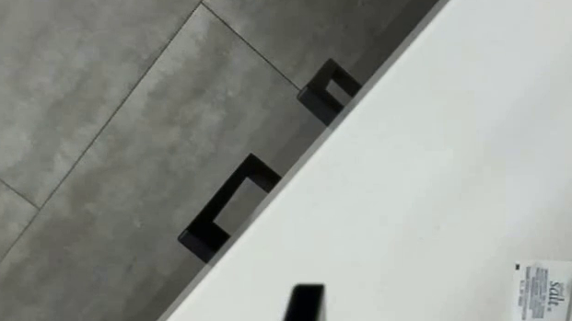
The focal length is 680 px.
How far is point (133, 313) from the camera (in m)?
1.232
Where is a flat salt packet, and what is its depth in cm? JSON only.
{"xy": [543, 298], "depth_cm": 29.1}
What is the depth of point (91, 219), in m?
1.176
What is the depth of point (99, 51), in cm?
108.3
